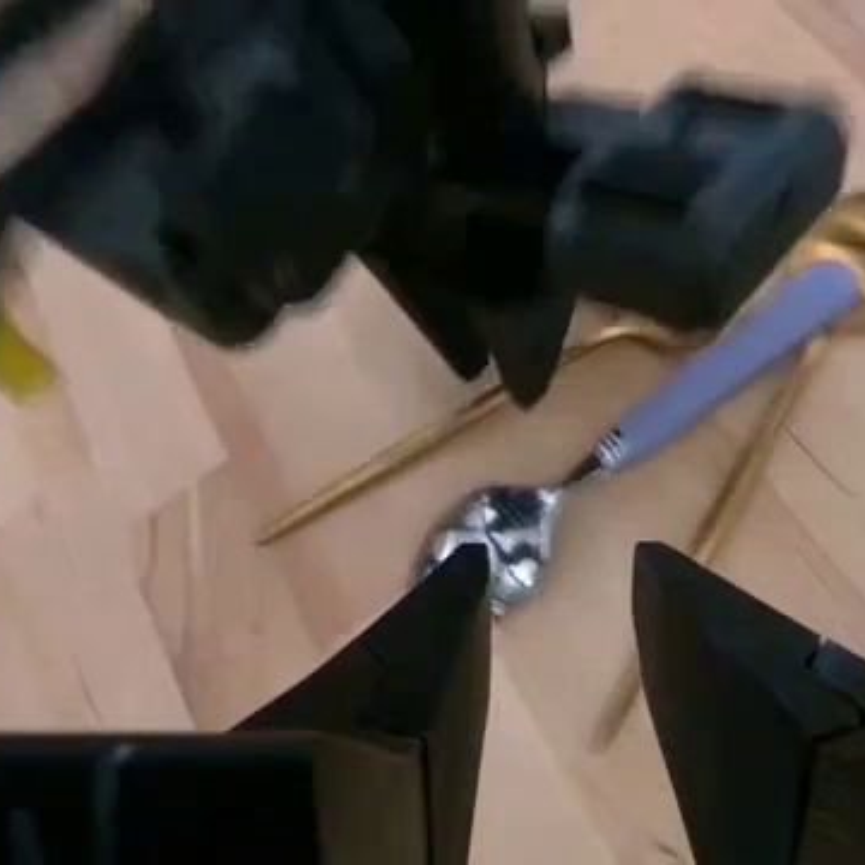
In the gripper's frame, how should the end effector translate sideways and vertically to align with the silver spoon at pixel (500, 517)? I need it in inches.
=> 0.4 in to the left / 2.0 in down.
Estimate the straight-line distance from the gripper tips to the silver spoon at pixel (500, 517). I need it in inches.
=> 5.0 in.
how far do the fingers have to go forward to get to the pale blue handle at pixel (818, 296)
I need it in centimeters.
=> 13.7 cm.
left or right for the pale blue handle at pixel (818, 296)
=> Right.
